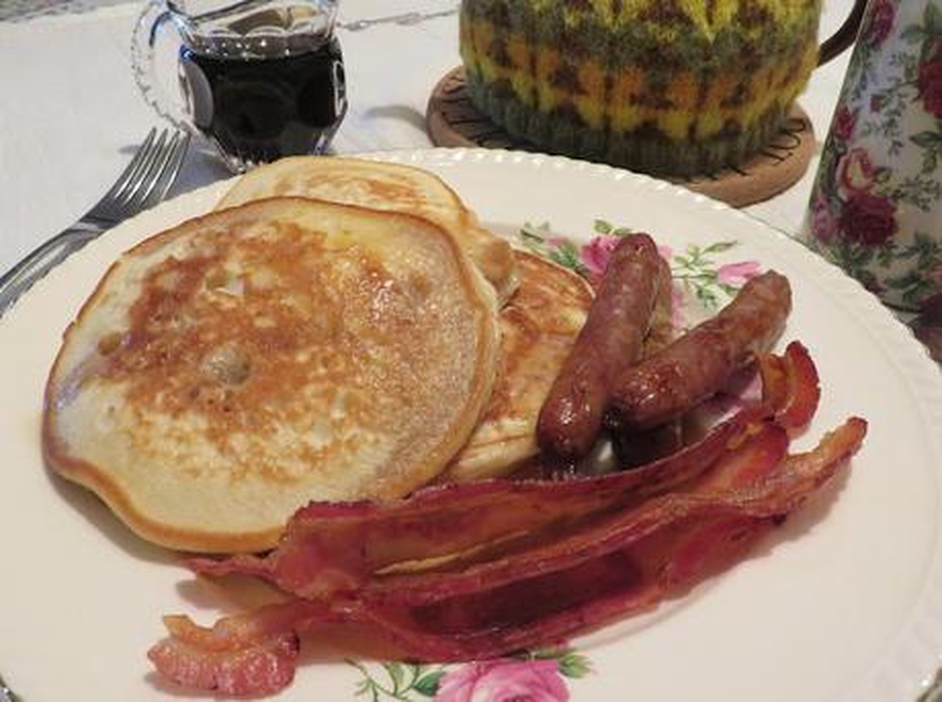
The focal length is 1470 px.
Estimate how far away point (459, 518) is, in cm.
38.1
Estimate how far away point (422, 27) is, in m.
0.734
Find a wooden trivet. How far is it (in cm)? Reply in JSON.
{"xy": [721, 187], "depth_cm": 56.2}
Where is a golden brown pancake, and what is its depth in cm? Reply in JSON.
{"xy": [269, 371], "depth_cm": 41.0}
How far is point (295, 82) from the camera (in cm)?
56.8
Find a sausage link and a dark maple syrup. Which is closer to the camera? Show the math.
Sausage link: pixel (601, 351), depth ≈ 41.8 cm
Dark maple syrup: pixel (267, 103), depth ≈ 56.6 cm
Comparison: 41.8 < 56.6
Closer to the camera: sausage link
